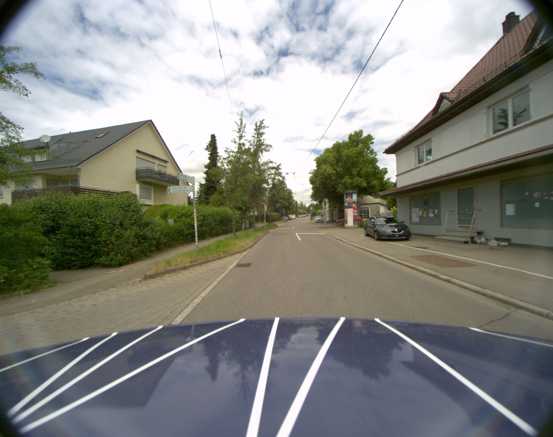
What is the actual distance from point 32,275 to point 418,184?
16.1 meters

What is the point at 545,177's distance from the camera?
6456 mm

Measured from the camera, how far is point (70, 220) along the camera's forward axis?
7.91m

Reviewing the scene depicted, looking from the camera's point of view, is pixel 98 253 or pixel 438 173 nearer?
pixel 98 253

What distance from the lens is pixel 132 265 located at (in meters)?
7.96

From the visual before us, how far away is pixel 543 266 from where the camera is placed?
5.54 metres

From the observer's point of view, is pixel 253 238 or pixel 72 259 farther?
pixel 253 238

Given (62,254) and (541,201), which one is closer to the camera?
(541,201)

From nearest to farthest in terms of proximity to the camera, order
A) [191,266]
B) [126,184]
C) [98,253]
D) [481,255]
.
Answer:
1. [191,266]
2. [481,255]
3. [98,253]
4. [126,184]

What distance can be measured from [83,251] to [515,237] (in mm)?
16855

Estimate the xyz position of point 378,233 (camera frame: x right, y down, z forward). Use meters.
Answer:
(5.88, 0.76, 11.36)

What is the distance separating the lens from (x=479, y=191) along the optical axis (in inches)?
341

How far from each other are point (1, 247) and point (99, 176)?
13542 mm

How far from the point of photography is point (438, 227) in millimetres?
10977

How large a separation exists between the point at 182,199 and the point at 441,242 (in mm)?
26234

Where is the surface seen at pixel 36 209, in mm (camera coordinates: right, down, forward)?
(-10532, -500, 8474)

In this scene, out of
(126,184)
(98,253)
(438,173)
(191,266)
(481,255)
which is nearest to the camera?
(191,266)

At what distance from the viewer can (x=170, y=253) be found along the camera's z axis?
10.0 metres

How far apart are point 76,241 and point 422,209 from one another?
18.0 meters

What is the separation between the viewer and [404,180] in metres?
14.0

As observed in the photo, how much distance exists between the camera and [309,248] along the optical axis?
10571 mm

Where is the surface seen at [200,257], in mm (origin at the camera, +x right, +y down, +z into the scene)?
(-2794, 1318, 7011)

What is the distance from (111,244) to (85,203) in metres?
3.55
